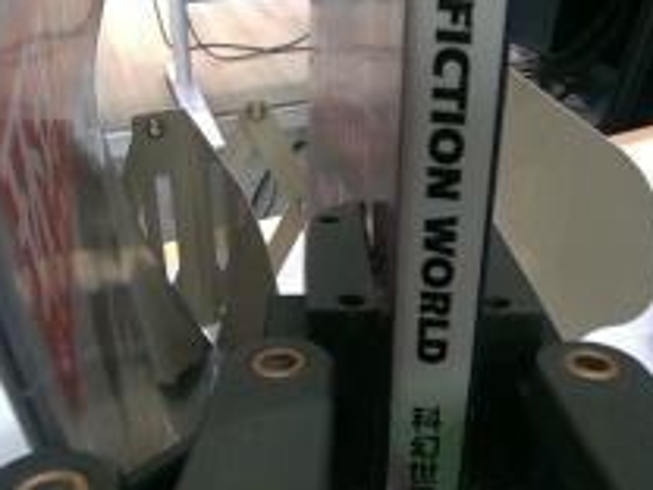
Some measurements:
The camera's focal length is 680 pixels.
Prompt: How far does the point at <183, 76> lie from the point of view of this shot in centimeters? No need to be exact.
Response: 191 cm.

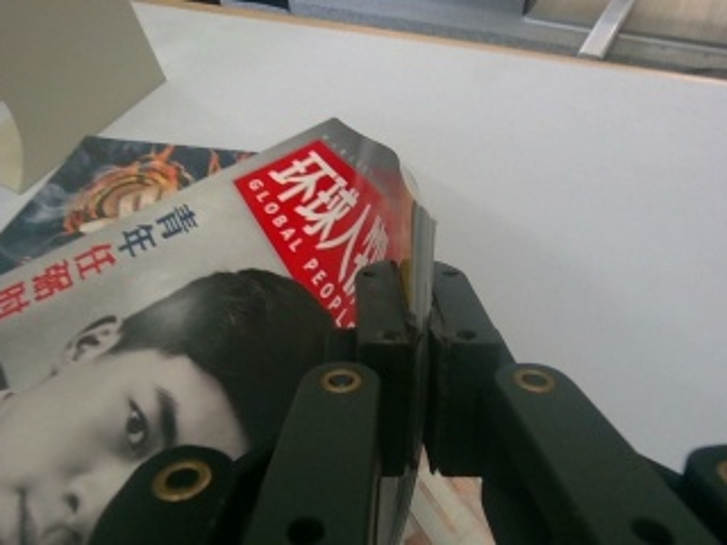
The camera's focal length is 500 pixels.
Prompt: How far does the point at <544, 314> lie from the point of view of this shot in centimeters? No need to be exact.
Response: 22 cm.

